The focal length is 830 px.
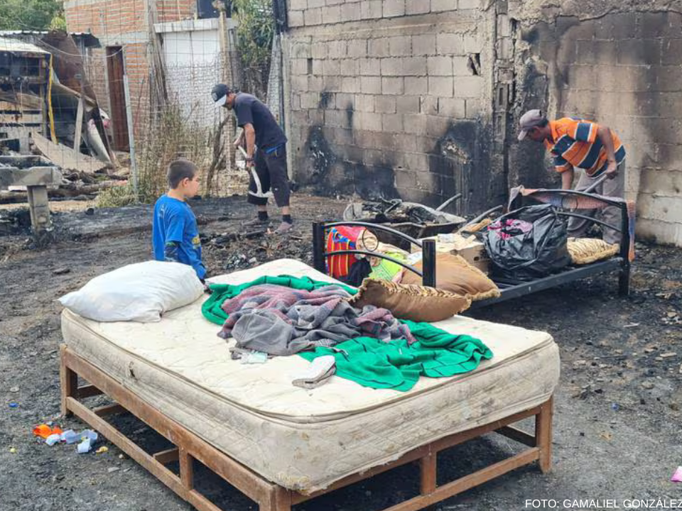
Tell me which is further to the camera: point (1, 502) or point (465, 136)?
point (465, 136)

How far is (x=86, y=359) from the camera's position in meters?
4.61

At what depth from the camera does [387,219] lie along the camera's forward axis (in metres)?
7.98

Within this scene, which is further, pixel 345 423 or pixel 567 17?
pixel 567 17

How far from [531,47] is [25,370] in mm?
6310

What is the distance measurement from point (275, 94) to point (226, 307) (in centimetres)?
983

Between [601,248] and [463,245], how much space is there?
124 centimetres

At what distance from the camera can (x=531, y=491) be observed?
3886mm

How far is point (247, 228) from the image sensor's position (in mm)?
10027

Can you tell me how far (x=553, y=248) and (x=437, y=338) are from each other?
265cm

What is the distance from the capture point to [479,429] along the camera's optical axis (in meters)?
3.75

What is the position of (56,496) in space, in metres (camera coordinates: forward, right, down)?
(3.97, -1.35, 1.15)

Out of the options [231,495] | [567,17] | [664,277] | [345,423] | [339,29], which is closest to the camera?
[345,423]

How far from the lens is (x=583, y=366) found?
5.47 m

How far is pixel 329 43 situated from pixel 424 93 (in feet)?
7.37

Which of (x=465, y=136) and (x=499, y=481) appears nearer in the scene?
(x=499, y=481)

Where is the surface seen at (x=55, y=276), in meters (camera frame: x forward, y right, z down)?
(8.26, -2.83, 0.21)

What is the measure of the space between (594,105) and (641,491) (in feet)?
18.9

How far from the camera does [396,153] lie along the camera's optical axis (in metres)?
11.4

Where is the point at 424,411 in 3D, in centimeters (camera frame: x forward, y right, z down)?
(343, 34, 64)

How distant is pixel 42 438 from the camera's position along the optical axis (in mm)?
4637

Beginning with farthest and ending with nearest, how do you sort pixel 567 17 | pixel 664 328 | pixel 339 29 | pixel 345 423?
1. pixel 339 29
2. pixel 567 17
3. pixel 664 328
4. pixel 345 423

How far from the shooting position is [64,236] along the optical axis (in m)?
9.79
